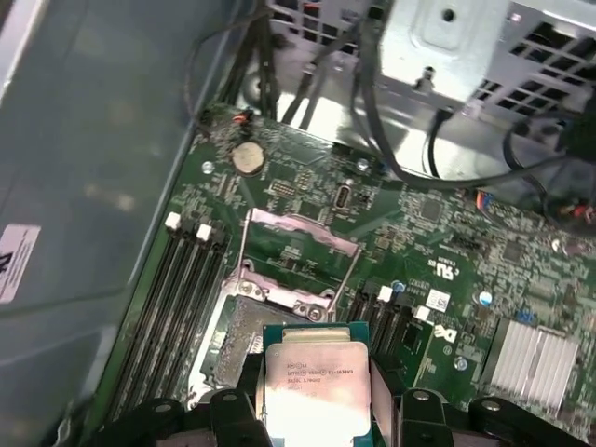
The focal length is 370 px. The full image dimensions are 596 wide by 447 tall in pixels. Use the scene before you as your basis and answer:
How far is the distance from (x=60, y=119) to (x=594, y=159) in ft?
0.81

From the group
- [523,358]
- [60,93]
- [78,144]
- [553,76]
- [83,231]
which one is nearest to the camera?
[60,93]

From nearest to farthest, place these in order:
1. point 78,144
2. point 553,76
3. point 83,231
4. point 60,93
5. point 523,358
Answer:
point 60,93 → point 78,144 → point 83,231 → point 553,76 → point 523,358

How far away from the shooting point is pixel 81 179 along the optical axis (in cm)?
15.1

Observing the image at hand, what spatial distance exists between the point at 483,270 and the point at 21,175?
244 millimetres

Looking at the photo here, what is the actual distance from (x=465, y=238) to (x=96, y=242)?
21.4 centimetres

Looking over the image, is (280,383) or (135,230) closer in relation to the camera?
(280,383)

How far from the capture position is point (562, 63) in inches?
7.48

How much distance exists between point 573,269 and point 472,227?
6.9 centimetres

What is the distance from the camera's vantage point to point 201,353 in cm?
23.3

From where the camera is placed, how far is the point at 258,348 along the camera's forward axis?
0.23 metres

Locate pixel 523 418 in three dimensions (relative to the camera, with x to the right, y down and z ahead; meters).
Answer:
(0.063, 0.053, 0.101)

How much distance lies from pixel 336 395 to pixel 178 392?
12.7cm

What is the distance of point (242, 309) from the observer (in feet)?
0.76

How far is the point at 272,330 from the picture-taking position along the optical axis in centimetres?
15.7

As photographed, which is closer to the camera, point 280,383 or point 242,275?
point 280,383

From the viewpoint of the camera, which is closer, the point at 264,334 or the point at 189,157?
the point at 264,334

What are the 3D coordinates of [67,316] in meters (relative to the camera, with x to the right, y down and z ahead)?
(-0.111, 0.043, 0.178)

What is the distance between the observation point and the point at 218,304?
0.23 meters

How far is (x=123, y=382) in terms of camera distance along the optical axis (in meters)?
0.23

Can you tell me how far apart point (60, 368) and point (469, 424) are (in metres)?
0.19

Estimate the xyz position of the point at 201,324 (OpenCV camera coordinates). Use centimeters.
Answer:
(-6.0, 6.2, 23.5)

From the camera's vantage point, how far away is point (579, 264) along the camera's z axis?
23.5cm
